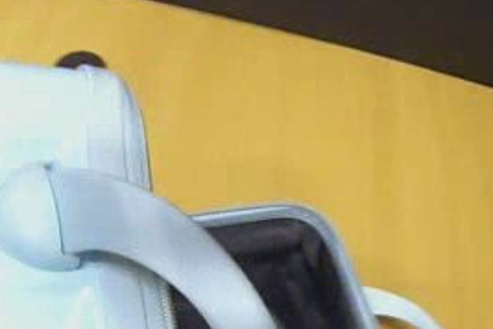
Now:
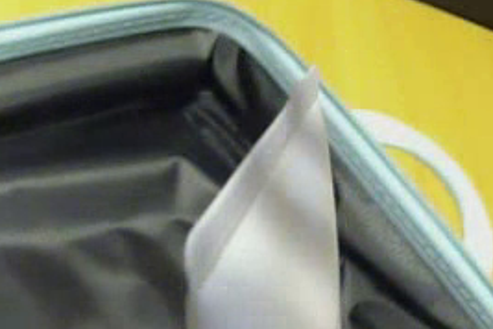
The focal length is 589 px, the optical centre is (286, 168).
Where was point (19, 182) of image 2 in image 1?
hidden
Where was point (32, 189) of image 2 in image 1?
hidden
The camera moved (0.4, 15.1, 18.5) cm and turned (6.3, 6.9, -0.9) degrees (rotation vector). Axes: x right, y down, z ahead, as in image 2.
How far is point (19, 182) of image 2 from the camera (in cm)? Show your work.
Same point in image 1: hidden, so can't triangulate
Depth by eye ≈ 26.0 cm
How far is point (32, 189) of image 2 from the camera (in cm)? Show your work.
Same point in image 1: hidden, so can't triangulate
Depth by eye ≈ 26.1 cm
